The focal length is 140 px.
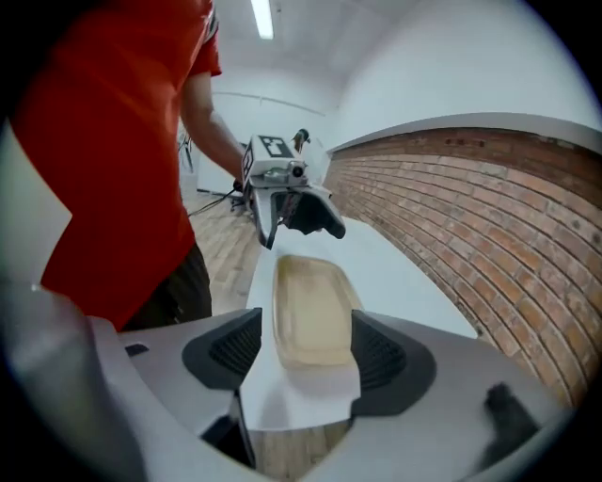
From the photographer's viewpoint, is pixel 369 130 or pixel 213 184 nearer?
pixel 369 130

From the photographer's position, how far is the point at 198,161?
247.5 cm

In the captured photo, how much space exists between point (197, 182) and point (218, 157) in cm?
344.8

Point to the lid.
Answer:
(309, 315)

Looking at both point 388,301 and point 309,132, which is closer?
point 388,301

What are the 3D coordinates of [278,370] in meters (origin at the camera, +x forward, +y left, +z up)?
(0.141, 0.030, -0.163)

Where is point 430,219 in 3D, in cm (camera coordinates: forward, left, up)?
(56.9, -63.9, 10.6)

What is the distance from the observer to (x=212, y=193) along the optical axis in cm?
280.2

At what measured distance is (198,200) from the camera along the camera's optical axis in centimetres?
239.7

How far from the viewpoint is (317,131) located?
7.861 ft

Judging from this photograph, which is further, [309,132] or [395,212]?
[309,132]

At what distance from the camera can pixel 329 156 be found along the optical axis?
101.69 inches

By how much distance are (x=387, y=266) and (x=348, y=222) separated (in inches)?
15.40

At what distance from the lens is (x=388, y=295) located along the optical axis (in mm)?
311

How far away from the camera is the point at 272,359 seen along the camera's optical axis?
15.3 cm

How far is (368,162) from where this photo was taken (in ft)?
4.088

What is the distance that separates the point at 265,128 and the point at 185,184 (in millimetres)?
2048

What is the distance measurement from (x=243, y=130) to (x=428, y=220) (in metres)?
3.267
